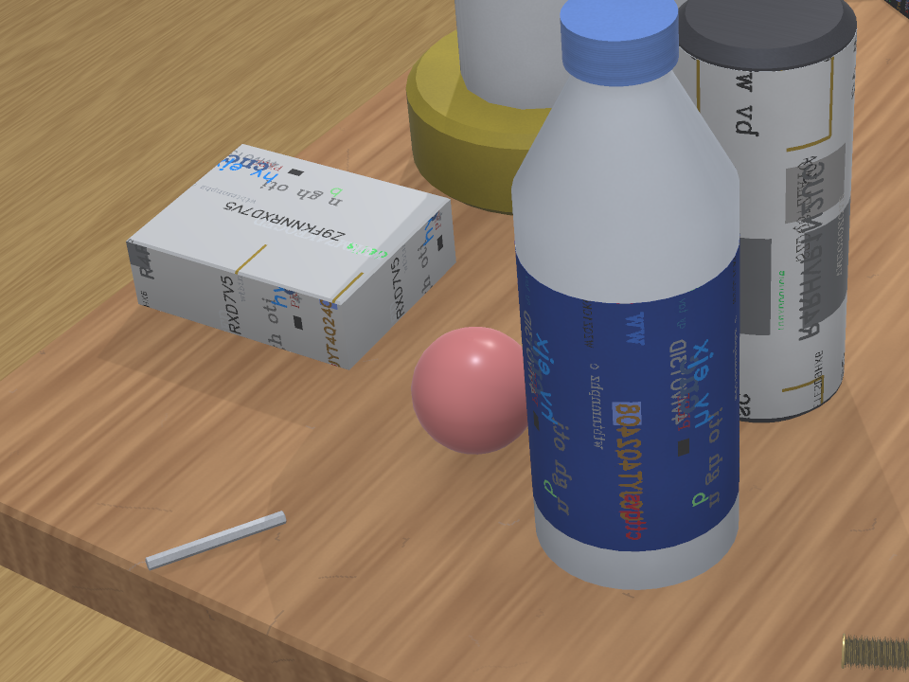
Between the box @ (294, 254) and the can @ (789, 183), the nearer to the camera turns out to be the can.
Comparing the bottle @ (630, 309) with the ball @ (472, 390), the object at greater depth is the ball.
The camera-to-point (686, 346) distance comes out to 582 mm.
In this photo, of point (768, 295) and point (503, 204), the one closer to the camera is point (768, 295).
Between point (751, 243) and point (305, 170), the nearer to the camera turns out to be point (751, 243).
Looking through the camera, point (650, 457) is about 601 mm away.
